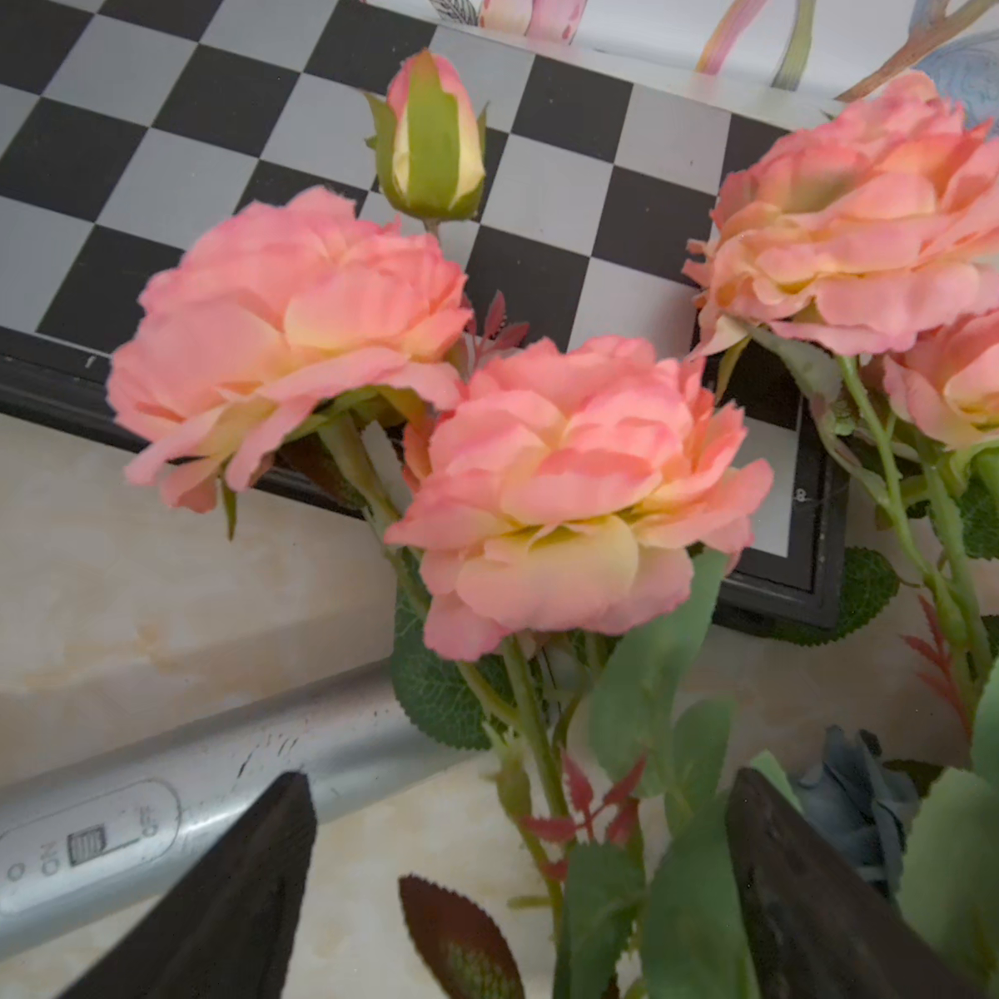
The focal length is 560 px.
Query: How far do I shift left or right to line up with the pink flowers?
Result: Right by 0.3 in.
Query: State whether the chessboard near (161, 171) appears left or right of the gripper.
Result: Left.
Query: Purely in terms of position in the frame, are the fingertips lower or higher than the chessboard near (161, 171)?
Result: Lower.
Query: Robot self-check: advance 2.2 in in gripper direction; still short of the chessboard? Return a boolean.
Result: True
